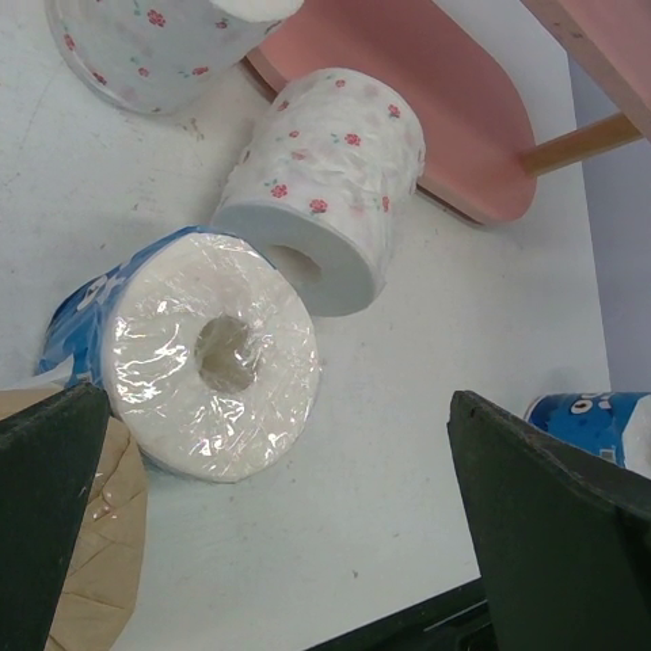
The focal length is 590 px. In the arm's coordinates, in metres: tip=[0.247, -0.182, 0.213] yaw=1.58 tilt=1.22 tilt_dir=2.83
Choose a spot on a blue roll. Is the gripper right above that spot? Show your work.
Blue roll: at (198, 360)
Where the gripper would land: (32, 428)
Error right in the picture ≈ 0.034 m
Error up in the picture ≈ 0.027 m
Picture right, in the arm's axes = (cos(yaw), sin(yaw)) = (cos(1.58), sin(1.58)) = (-0.009, 1.000)
Picture up, in the arm's axes = (-sin(yaw), cos(yaw)) = (-1.000, -0.009)
Move = error right * picture right + error up * picture up = 0.034 * (-0.009, 1.000) + 0.027 * (-1.000, -0.009) = (-0.027, 0.034) m
Goal = tip + move = (0.247, -0.182) + (-0.027, 0.034) = (0.220, -0.148) m
Length of the move = sqrt((-0.027)^2 + 0.034^2) = 0.043 m
Lined up (within 0.02 m)? 0.043 >= 0.02, so no
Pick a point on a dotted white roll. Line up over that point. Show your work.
Dotted white roll: at (320, 183)
Where the gripper would land: (32, 428)
Error right in the picture ≈ 0.104 m
Error up in the picture ≈ 0.131 m
Picture right, in the arm's axes = (cos(yaw), sin(yaw)) = (cos(1.58), sin(1.58)) = (-0.009, 1.000)
Picture up, in the arm's axes = (-sin(yaw), cos(yaw)) = (-1.000, -0.009)
Move = error right * picture right + error up * picture up = 0.104 * (-0.009, 1.000) + 0.131 * (-1.000, -0.009) = (-0.132, 0.103) m
Goal = tip + move = (0.247, -0.182) + (-0.132, 0.103) = (0.115, -0.079) m
Length of the move = sqrt((-0.132)^2 + 0.103^2) = 0.167 m
Lined up before the move (within 0.02 m)? 0.167 >= 0.02, so no
